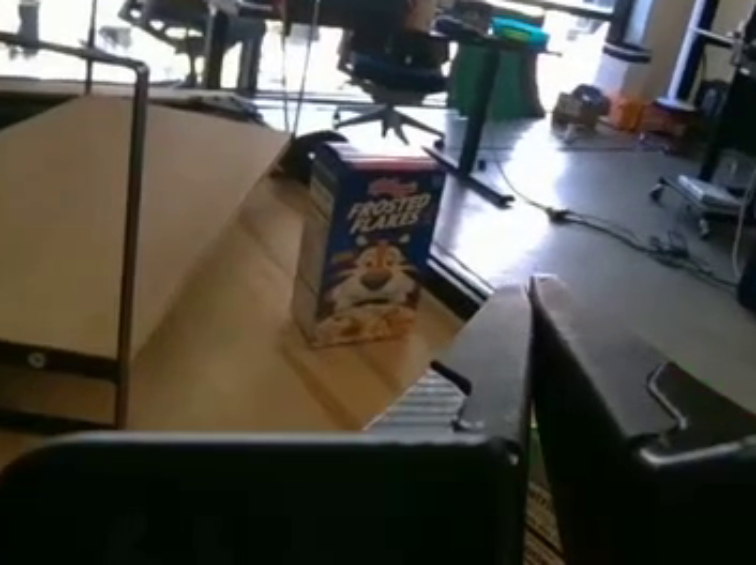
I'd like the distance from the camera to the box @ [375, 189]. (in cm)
Maybe 40.8 centimeters.

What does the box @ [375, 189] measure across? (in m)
About 0.079 meters, judging by the image.

